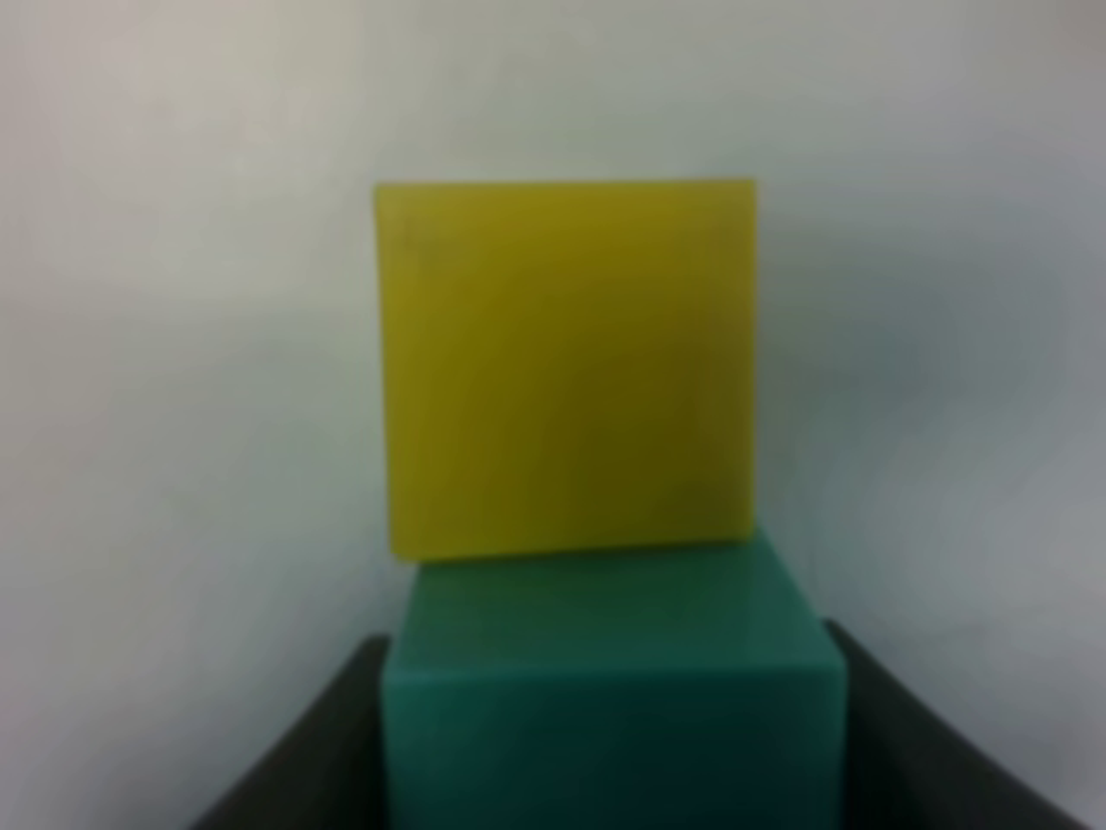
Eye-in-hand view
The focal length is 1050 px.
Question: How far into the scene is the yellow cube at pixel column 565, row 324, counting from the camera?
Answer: 4.5 inches

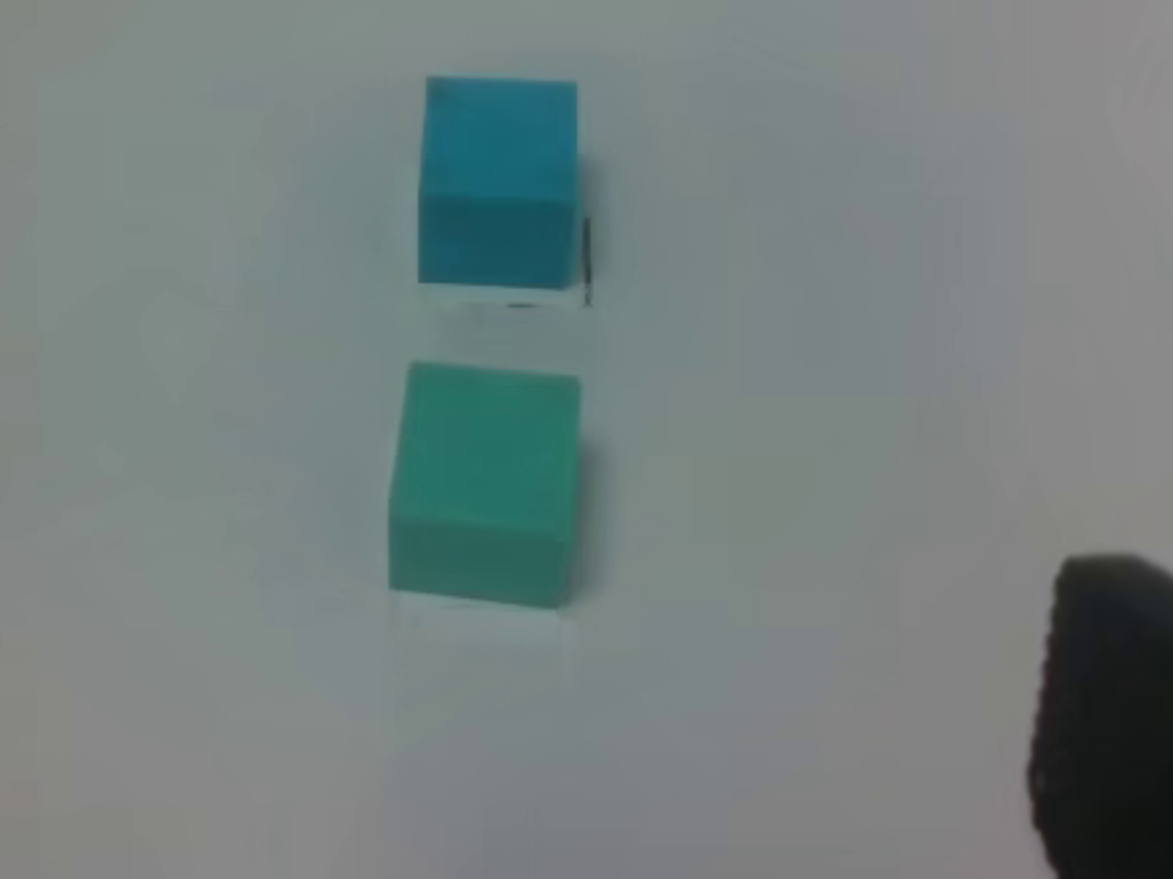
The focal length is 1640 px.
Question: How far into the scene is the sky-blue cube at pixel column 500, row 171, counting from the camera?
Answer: 16.4 inches

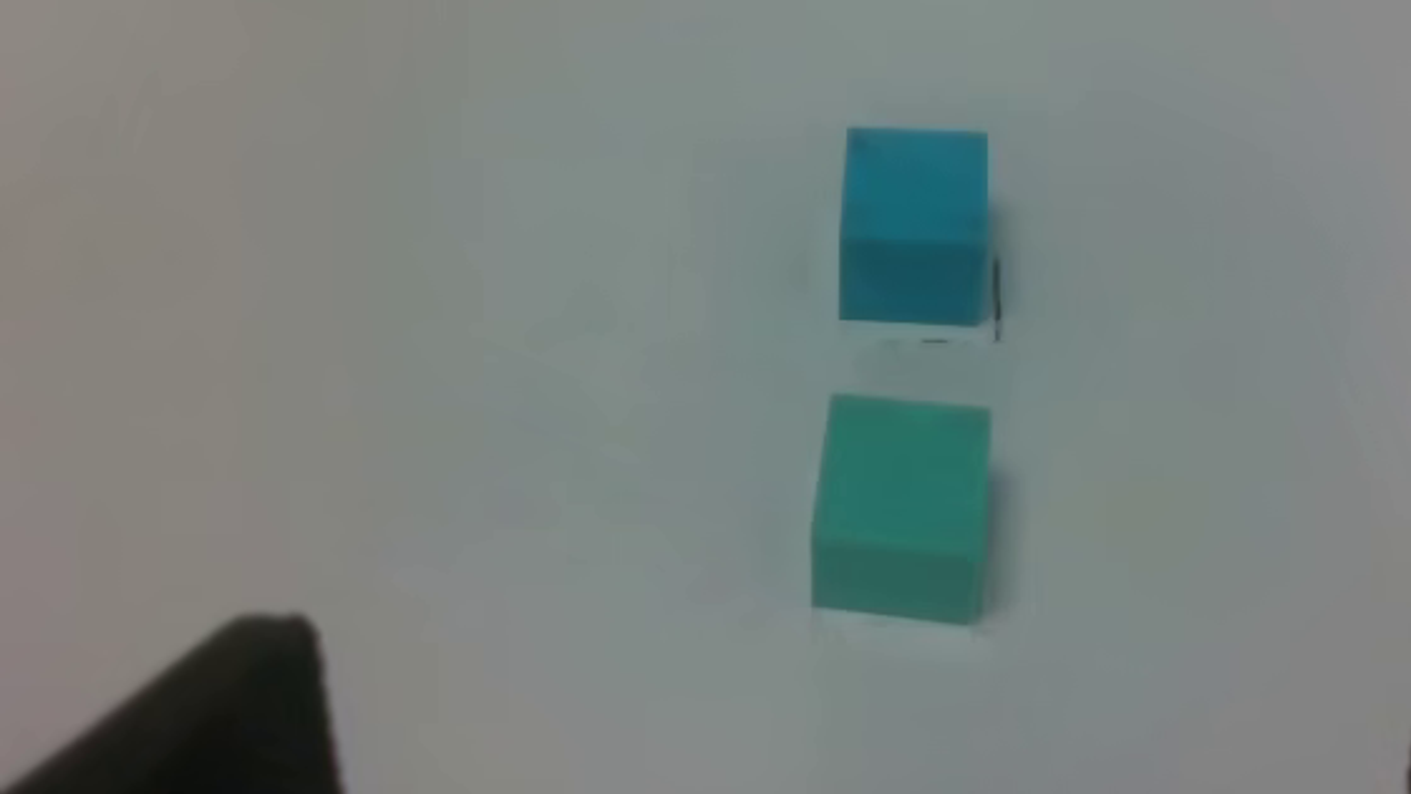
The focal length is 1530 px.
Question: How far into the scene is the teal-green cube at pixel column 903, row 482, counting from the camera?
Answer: 14.6 inches

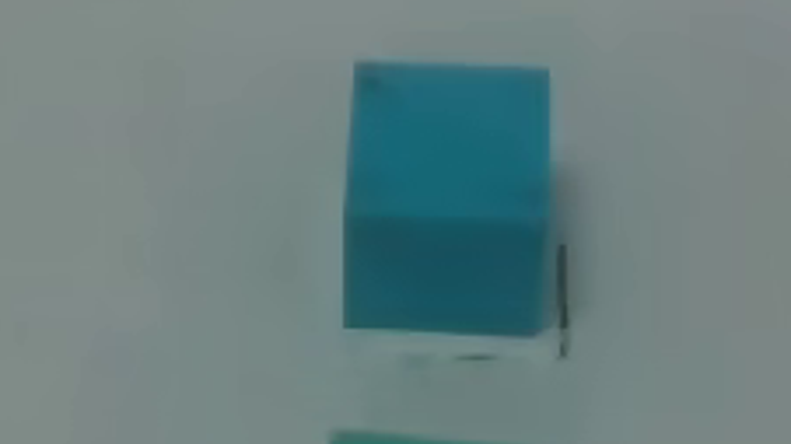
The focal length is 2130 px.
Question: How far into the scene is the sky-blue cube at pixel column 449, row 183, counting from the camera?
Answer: 16.4 inches

